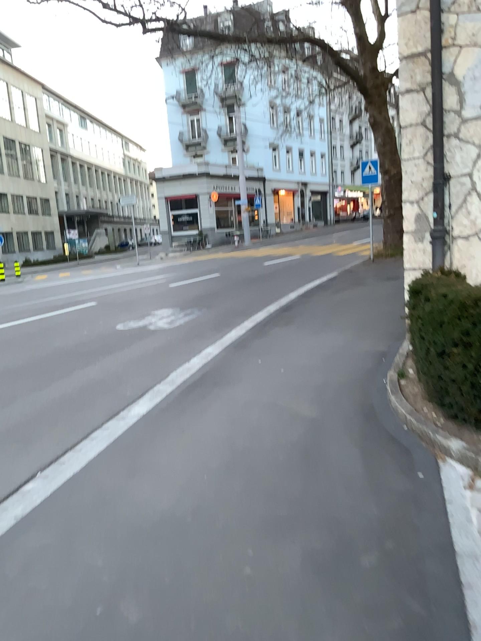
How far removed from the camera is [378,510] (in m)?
2.72

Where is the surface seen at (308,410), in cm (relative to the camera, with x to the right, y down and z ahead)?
(56, 79, 428)

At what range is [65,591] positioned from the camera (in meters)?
2.41

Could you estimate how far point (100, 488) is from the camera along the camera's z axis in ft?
11.2

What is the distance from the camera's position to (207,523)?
2.82 metres

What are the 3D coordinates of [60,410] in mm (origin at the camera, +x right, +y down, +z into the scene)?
(-1672, 907, 4949)

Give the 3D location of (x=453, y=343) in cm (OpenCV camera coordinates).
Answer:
(133, 18, 330)

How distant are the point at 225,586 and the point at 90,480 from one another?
5.06 ft

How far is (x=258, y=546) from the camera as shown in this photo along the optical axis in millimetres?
2562

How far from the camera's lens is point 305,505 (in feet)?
9.40

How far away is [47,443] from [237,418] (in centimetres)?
159

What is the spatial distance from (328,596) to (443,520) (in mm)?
765

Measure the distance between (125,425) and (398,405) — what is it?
7.45 feet

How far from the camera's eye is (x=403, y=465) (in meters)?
3.17

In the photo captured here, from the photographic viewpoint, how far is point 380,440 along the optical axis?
3.55 meters

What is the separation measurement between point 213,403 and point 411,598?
9.38 feet

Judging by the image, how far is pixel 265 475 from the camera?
3.27 meters
